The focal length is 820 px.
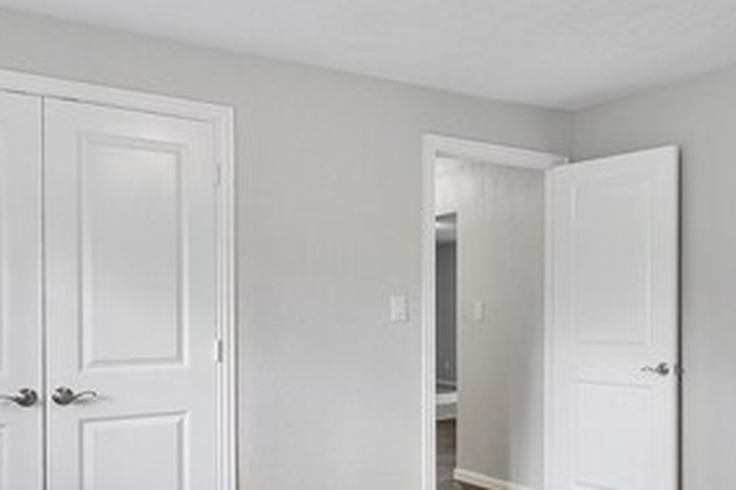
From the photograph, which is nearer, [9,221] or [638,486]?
[9,221]

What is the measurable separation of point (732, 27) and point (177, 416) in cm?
268

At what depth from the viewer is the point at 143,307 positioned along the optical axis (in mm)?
3378

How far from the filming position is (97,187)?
3.33 meters

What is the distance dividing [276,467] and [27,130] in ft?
5.25

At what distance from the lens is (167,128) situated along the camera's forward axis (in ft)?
11.4

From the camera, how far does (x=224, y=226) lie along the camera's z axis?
3.53 m

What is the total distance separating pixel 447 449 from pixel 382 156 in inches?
142

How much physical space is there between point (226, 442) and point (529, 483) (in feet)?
7.16

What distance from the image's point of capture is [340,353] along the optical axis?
3.78m

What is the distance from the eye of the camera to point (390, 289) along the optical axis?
12.8 feet

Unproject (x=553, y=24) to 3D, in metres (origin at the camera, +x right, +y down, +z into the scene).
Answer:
(0.72, -0.85, 3.17)

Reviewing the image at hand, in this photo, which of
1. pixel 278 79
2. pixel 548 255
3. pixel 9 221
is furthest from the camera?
pixel 548 255

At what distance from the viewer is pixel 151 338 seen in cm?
338

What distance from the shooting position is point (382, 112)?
13.0ft

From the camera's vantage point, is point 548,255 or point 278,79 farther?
point 548,255

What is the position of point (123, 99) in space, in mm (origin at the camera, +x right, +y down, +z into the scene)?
(-895, -536, 3417)

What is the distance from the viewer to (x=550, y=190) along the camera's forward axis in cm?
445

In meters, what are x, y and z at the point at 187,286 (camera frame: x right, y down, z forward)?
(-0.69, 0.18, 3.45)

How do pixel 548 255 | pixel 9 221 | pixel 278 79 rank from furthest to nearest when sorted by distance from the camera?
pixel 548 255 > pixel 278 79 > pixel 9 221

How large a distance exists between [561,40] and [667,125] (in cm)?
95

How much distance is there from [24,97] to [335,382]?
1621mm

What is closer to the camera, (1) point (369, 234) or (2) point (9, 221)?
(2) point (9, 221)
